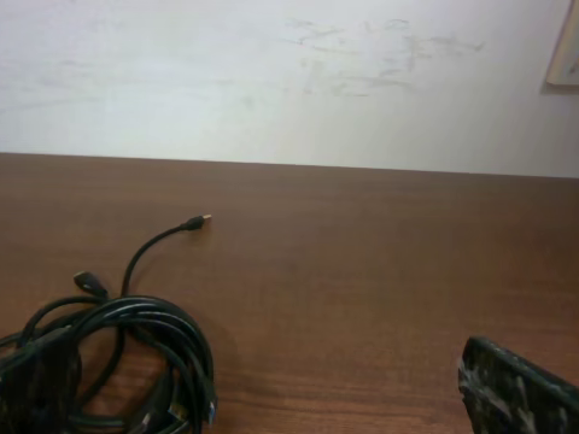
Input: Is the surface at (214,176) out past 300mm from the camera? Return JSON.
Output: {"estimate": true}
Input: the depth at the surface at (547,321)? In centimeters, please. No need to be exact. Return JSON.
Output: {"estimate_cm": 35}
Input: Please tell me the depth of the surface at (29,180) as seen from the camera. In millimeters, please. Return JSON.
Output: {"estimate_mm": 551}
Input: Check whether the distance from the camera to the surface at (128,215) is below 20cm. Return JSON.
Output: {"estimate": false}
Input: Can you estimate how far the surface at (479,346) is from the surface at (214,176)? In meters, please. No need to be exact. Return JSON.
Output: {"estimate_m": 0.52}
